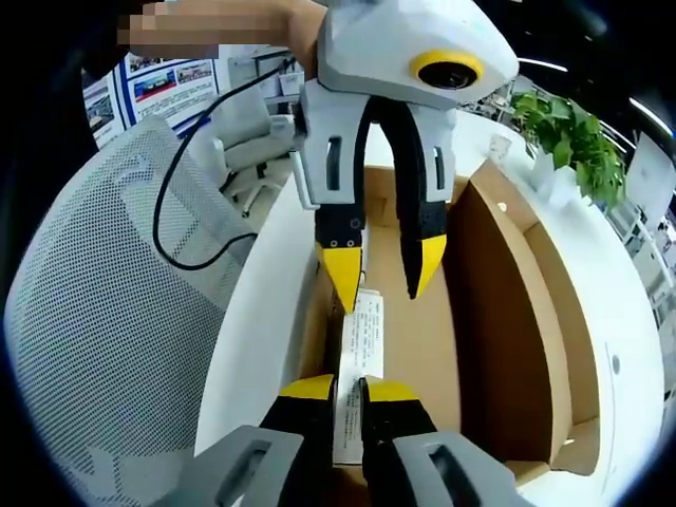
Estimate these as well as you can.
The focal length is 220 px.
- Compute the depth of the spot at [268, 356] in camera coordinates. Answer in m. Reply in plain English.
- The camera depth at the spot at [268, 356] is 0.19 m.
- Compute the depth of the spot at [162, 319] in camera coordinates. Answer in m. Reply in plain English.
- The camera depth at the spot at [162, 319] is 0.17 m.
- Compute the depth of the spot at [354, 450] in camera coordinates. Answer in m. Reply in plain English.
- The camera depth at the spot at [354, 450] is 0.09 m.
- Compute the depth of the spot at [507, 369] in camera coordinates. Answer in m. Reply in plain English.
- The camera depth at the spot at [507, 369] is 0.13 m.
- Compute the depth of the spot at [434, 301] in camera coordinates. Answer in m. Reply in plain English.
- The camera depth at the spot at [434, 301] is 0.22 m.
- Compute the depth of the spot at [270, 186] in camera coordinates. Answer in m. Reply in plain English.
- The camera depth at the spot at [270, 186] is 1.62 m.
